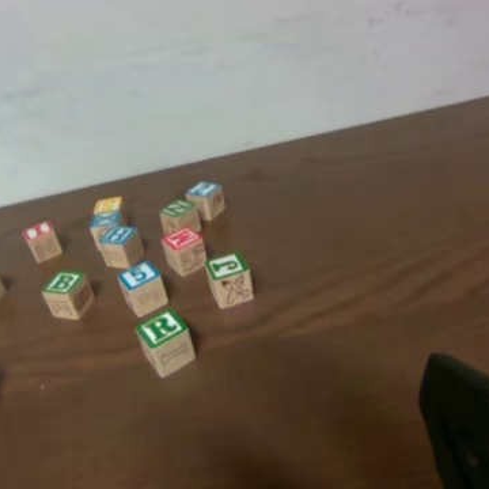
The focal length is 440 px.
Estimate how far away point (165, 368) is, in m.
0.31
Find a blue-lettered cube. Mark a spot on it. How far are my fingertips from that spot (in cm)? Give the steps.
Where the fingertips would meet: at (186, 404), depth: about 9.5 cm
Blue-lettered cube: at (141, 284), depth: about 36.0 cm
Forward = object depth - fingertip depth = 36.0 - 9.5 = 26.5 cm
Right of the fingertips: about -3.7 cm
Down from the fingertips: about -0.1 cm
Total distance = sqrt(forward^2 + right^2 + down^2) = sqrt(26.5^2 + (-3.7)^2 + (-0.1)^2) = 26.8 cm
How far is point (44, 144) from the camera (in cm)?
59.0
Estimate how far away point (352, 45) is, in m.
0.56
